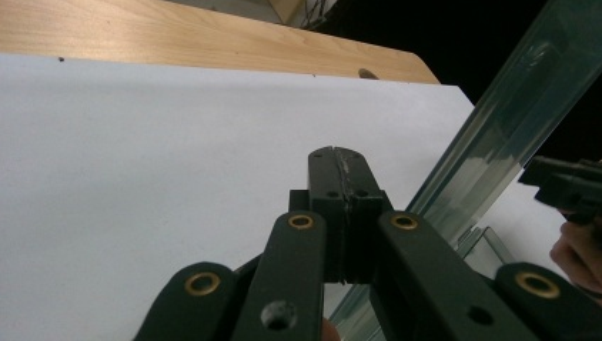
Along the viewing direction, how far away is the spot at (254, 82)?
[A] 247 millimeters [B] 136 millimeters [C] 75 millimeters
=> [A]
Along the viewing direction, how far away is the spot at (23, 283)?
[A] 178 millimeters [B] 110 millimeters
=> [B]
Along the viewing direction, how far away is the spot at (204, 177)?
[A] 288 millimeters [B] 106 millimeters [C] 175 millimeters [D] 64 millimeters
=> [C]
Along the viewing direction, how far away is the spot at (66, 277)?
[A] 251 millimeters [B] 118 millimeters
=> [B]
